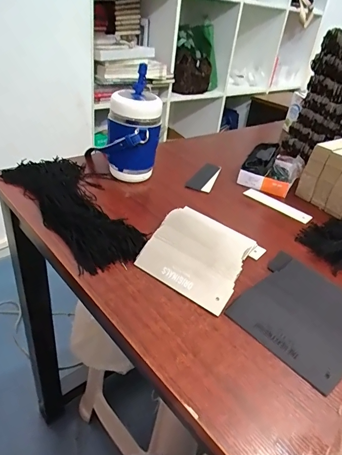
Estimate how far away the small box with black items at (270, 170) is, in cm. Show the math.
Edges: (277, 143), (249, 188)
True span ≈ 10.6 cm
Span in pixels = √((277 - 249)² + (188 - 143)²) = 53 px
Focal length ≈ 350 px
Depth = focal length × true span / span in pixels = 350 × 10.6 / 53 = 70.0 cm
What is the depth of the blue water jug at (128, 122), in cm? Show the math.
Edges: (143, 62), (93, 171)
True span ≈ 20.6 cm
Span in pixels = √((143 - 93)² + (171 - 62)²) = 120 px
Depth = focal length × true span / span in pixels = 350 × 20.6 / 120 = 60.1 cm
